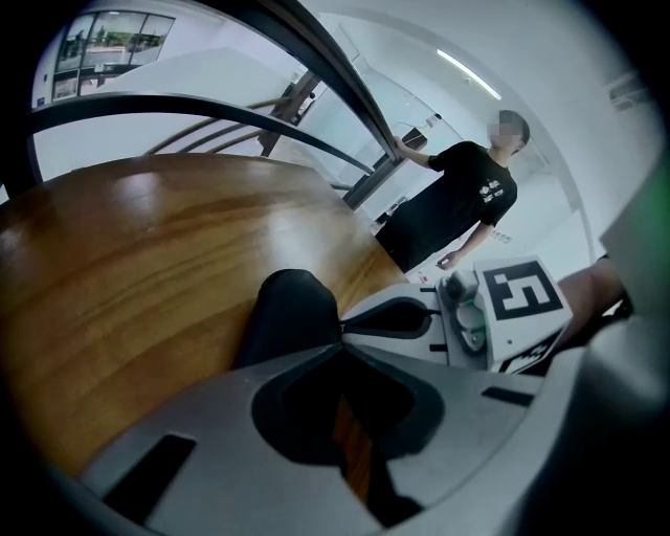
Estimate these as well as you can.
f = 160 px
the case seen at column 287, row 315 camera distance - 10.9 cm.
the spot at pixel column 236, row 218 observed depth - 16.2 cm.
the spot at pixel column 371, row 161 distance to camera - 319.4 cm.
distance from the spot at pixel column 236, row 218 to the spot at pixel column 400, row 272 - 38.1 cm.
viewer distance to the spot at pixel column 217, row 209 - 15.0 cm.
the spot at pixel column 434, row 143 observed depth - 231.0 cm.
